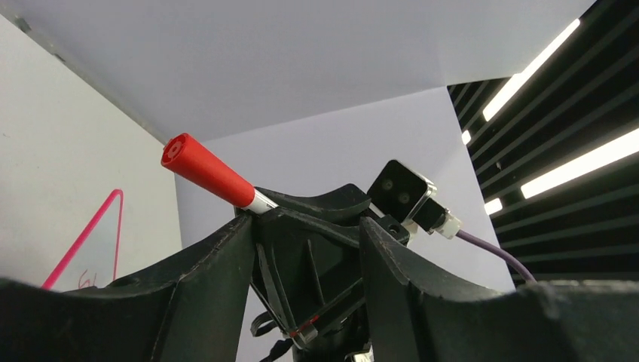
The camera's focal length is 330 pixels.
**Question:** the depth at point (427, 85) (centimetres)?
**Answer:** 102.4 centimetres

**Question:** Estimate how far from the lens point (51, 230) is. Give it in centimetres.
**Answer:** 50.3 centimetres

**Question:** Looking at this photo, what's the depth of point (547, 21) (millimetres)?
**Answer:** 840 millimetres

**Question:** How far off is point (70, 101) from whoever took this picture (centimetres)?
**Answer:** 62.2 centimetres

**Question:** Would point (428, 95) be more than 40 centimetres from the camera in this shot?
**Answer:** yes

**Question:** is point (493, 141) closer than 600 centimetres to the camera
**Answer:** yes

